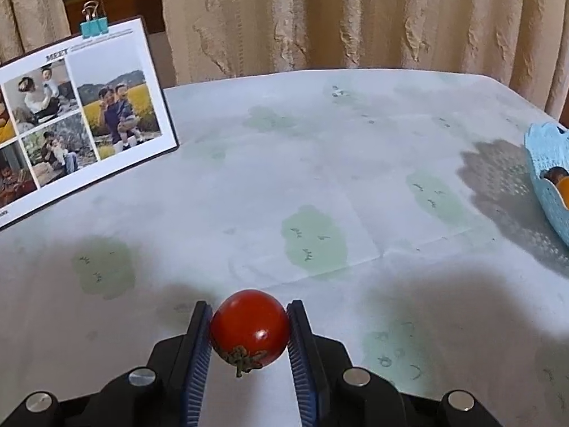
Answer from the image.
1. In the picture, does the path from the photo booklet to the small red tomato near 251,327 go down or up?
down
2. To bring the photo booklet to the small red tomato near 251,327, is the motion to the right or to the left in the image?
right
3. Is the small red tomato near 251,327 narrow enough to fit in the gripper, which opens to 6 cm?
yes
4. If a person carried the photo booklet to the small red tomato near 251,327, would they be moving it farther from the camera or closer to the camera?
closer
